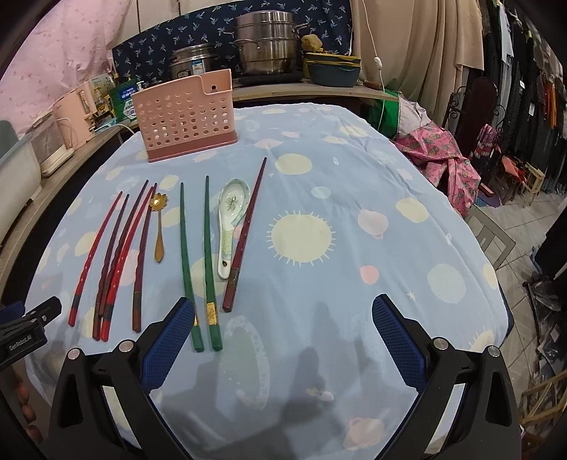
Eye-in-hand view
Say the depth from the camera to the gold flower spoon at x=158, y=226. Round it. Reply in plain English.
From the lens, the gold flower spoon at x=158, y=226 is about 24 centimetres away.
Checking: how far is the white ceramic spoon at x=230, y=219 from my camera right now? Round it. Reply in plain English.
In camera coordinates, the white ceramic spoon at x=230, y=219 has a depth of 24 centimetres.
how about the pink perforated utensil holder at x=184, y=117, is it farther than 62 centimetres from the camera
Nope.
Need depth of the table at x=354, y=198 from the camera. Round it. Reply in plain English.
The table at x=354, y=198 appears at a camera distance of 26 centimetres.
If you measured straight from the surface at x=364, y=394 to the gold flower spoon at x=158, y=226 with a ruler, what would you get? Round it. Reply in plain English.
A straight line from the surface at x=364, y=394 to the gold flower spoon at x=158, y=226 would be 27 centimetres long.
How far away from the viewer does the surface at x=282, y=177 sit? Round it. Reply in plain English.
The distance between the camera and the surface at x=282, y=177 comes out to 29 centimetres.
